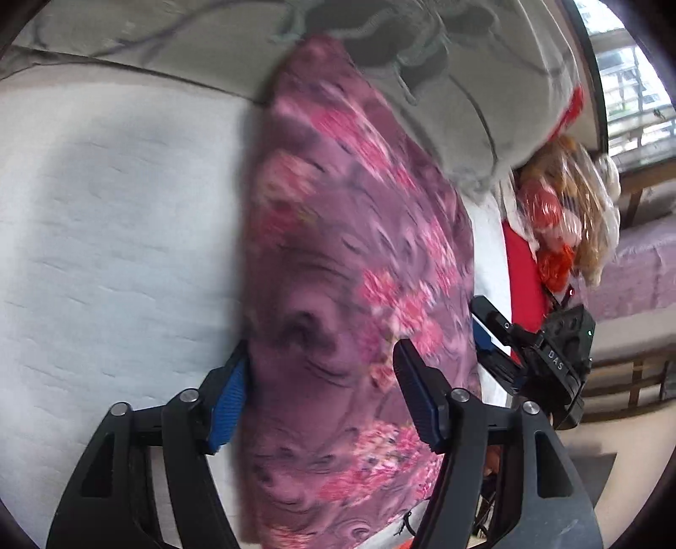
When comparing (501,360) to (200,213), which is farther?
(501,360)

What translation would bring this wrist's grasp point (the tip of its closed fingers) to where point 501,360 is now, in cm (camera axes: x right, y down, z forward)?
(20.0, 6.3, 11.0)

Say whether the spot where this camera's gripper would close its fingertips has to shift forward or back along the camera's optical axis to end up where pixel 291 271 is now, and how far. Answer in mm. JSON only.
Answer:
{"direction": "back", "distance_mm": 24}

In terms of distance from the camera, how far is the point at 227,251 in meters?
0.116

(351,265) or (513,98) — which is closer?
(351,265)

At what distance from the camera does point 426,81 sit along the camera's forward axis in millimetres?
173

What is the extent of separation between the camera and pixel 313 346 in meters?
0.099

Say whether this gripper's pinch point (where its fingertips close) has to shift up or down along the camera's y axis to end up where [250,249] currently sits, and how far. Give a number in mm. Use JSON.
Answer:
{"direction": "up", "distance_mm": 48}

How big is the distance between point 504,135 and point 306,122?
27.2cm

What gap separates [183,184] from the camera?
4.25 inches

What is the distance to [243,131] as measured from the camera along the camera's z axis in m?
0.137

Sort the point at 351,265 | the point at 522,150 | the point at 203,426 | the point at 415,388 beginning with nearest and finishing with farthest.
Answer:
the point at 203,426, the point at 415,388, the point at 351,265, the point at 522,150

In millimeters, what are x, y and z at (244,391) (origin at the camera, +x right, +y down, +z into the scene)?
(-35, 48, 97)

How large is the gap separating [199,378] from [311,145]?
120 millimetres

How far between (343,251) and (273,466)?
0.330ft

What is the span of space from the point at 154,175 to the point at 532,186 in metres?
0.878

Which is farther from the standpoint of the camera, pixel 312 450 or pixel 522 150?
pixel 522 150

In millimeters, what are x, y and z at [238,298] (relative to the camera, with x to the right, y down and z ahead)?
(-43, 10, 117)

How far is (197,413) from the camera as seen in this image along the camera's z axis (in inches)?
2.51

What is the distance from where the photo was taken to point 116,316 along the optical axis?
78mm

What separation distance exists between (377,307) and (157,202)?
0.377 feet

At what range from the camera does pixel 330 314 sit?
0.102 meters

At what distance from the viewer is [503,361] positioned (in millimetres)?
238

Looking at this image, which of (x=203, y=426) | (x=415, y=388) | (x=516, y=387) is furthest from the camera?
(x=516, y=387)

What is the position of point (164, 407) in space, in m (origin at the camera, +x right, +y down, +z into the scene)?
(-0.050, 0.040, 0.060)

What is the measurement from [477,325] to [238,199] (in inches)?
10.84

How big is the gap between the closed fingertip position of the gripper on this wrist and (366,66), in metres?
0.206
